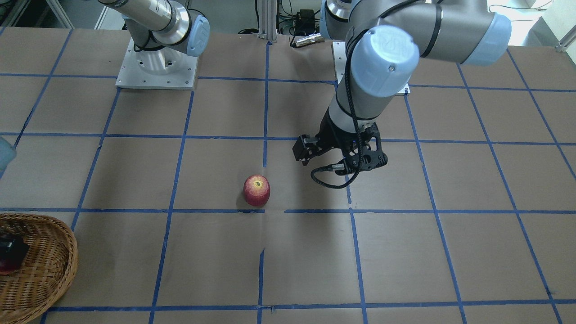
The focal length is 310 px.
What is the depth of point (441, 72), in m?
1.153
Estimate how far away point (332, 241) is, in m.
0.822
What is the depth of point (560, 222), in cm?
87.5
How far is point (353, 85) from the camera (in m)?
0.405
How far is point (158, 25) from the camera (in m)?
0.782
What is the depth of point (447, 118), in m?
1.044
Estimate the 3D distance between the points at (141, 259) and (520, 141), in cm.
118.3
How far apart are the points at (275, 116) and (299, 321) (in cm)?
59.6
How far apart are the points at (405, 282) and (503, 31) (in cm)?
59.1
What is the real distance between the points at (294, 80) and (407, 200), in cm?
55.1
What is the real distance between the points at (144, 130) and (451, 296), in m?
0.966
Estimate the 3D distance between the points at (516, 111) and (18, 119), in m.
1.619
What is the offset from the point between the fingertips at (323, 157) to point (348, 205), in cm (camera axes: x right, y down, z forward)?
9.2, 12.9, 21.2
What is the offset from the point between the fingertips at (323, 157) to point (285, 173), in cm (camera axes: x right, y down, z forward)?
-8.4, 4.3, 25.2
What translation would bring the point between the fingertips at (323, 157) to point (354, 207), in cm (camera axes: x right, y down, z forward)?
11.1, 13.5, 21.2
